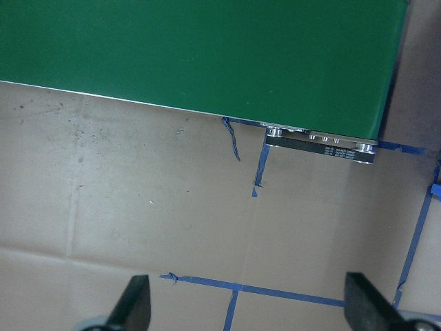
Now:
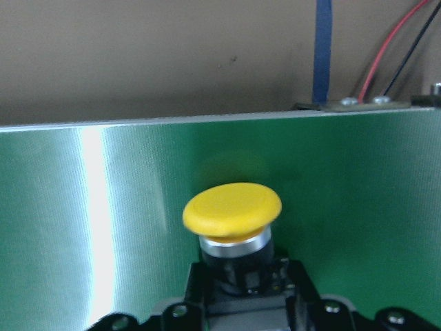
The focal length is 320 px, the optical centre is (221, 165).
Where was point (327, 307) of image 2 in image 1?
on the gripper
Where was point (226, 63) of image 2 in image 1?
out of view
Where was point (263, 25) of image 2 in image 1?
out of view
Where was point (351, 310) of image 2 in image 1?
on the gripper
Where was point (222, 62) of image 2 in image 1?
out of view
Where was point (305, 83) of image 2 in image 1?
out of view
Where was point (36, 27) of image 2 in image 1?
out of view
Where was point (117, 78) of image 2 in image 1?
out of view
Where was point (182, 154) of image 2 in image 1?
out of view
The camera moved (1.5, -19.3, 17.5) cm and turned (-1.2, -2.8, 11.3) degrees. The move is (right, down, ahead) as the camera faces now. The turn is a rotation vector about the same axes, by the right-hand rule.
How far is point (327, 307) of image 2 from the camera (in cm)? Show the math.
Same point in image 1: it moves with the camera, so can't triangulate
Estimated depth ≈ 11.0 cm
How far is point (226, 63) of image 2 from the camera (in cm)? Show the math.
Same point in image 1: out of view, so can't triangulate
Estimated depth ≈ 21.4 cm
